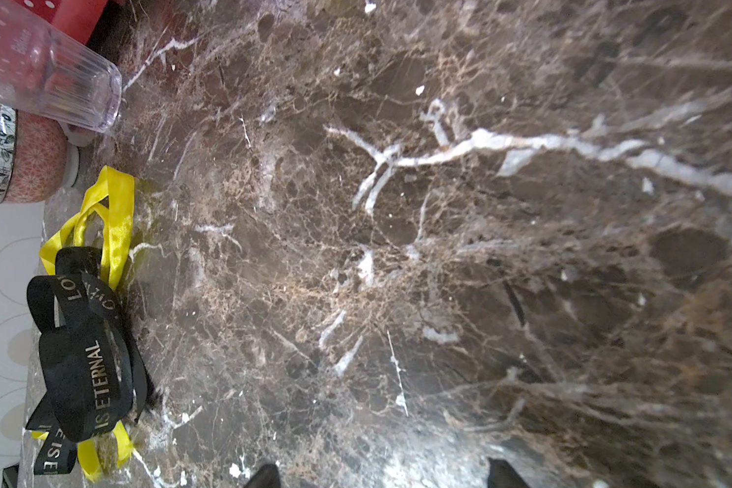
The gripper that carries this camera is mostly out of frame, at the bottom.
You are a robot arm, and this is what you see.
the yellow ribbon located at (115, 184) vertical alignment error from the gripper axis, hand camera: Up 37 millimetres.
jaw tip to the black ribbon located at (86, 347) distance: 349 millimetres.
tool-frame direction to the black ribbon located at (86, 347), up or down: Down.
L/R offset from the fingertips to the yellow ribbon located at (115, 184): Left 237 millimetres.
